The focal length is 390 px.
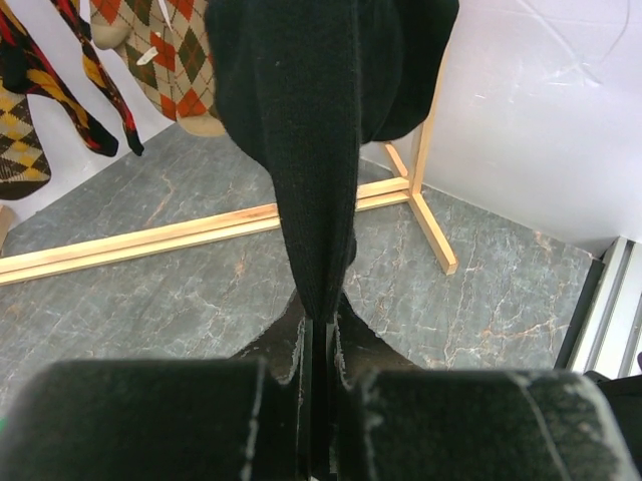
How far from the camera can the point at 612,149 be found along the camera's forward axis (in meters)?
0.447

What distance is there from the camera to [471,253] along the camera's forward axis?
509 millimetres

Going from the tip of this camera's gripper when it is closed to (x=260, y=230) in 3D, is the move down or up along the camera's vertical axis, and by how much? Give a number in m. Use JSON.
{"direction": "up", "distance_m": 0.034}

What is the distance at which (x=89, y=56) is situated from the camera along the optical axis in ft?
1.484

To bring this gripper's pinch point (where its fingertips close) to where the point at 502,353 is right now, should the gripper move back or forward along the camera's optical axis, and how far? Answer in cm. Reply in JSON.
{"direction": "forward", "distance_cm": 27.4}

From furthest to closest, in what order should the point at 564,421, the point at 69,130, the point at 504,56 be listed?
1. the point at 69,130
2. the point at 504,56
3. the point at 564,421

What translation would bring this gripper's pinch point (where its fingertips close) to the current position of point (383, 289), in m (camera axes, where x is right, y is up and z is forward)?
(0.071, -0.039, 0.332)

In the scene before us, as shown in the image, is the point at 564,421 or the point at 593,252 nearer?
the point at 564,421

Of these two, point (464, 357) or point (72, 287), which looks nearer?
point (464, 357)

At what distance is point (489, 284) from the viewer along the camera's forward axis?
0.479m

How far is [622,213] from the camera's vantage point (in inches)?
19.25

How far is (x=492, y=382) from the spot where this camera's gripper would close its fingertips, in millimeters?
118

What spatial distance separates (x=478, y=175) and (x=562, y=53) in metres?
0.189

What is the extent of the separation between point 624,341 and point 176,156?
678mm

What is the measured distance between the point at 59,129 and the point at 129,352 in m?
0.372

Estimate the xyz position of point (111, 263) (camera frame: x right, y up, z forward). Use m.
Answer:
(-0.288, -0.028, 0.524)

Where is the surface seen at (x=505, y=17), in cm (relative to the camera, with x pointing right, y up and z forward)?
(19.4, 24.4, 42.2)

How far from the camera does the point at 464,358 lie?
0.422 metres

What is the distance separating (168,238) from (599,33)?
0.537 metres

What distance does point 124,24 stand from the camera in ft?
1.467

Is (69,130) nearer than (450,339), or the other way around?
(450,339)

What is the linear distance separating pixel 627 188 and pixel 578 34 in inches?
7.66

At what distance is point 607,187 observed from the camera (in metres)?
0.478

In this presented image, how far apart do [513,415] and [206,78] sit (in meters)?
0.519

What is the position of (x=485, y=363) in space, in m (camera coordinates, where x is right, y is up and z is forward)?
(0.169, -0.129, 0.417)

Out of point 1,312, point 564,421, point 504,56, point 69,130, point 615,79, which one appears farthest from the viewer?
point 69,130

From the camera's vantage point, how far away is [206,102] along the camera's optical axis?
50.2cm
